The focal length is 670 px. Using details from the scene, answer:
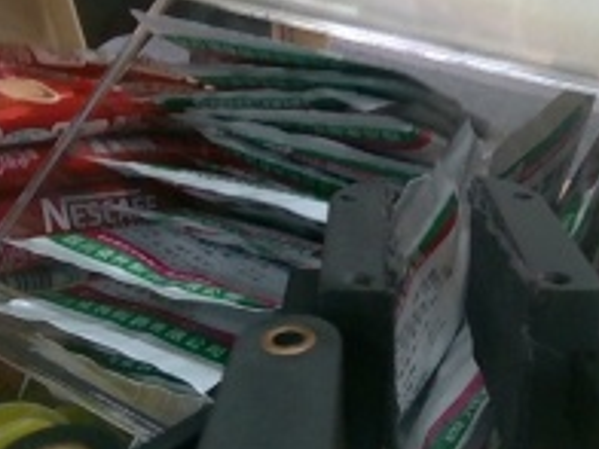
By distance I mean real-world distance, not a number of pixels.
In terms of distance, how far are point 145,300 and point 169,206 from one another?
1.13 inches

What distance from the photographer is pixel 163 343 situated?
13.9 cm

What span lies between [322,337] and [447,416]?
0.063m

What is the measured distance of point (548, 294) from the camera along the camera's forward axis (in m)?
0.072

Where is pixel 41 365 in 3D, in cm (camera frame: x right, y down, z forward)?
(-5.0, 2.8, 13.9)

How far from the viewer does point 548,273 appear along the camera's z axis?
0.075 m

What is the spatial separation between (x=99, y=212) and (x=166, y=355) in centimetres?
5.5

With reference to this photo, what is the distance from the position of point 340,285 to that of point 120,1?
0.262 meters

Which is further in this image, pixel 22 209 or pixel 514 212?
pixel 22 209

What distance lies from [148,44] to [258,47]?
35 mm

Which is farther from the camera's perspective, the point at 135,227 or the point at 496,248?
the point at 135,227

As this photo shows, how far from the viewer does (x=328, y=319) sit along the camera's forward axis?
0.253ft

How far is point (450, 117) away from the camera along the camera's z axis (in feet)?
0.504

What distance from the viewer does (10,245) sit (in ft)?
0.513

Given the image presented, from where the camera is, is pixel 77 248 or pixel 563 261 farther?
pixel 77 248

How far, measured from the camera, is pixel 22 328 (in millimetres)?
145

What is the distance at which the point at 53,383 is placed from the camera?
0.447 ft

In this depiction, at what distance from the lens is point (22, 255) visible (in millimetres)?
159

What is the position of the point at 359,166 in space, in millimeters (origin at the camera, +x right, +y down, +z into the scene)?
(15, -14, 163)

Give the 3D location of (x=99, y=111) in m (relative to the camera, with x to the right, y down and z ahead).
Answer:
(-0.049, -0.028, 0.169)
